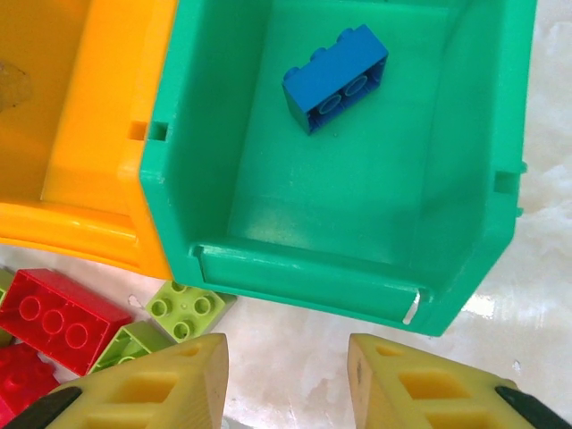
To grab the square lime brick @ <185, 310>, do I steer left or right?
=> left
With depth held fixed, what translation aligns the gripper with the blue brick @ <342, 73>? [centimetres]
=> 2.6 right, 6.2 up
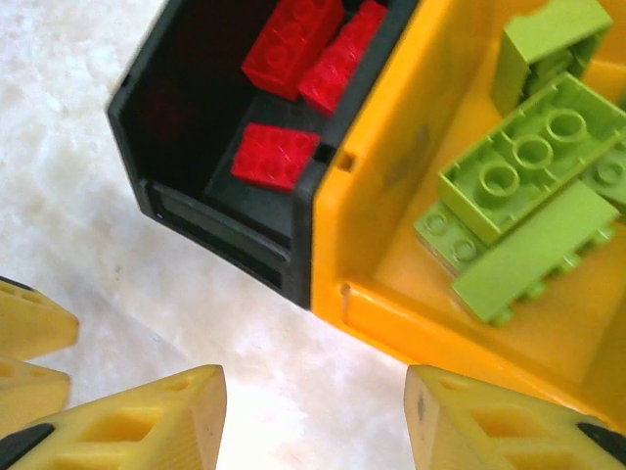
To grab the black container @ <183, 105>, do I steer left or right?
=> left
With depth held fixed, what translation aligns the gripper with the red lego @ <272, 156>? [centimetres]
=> 2.2 left, 2.2 up
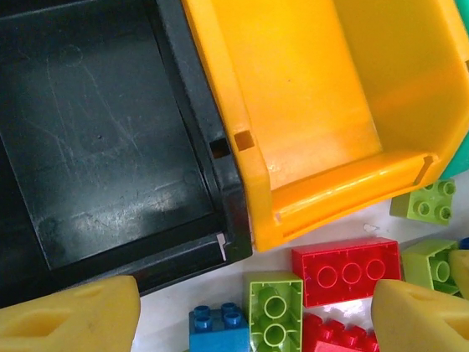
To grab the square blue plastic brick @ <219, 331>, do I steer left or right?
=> left
